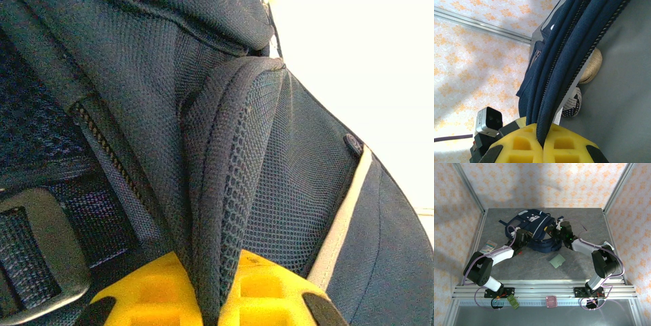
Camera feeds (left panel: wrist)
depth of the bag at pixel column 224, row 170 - 6.8 centimeters
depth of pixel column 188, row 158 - 7.5 centimeters
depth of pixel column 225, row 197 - 6.6 centimeters
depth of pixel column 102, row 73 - 7.4 centimeters
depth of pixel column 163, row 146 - 7.4 centimeters
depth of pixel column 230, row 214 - 6.5 centimeters
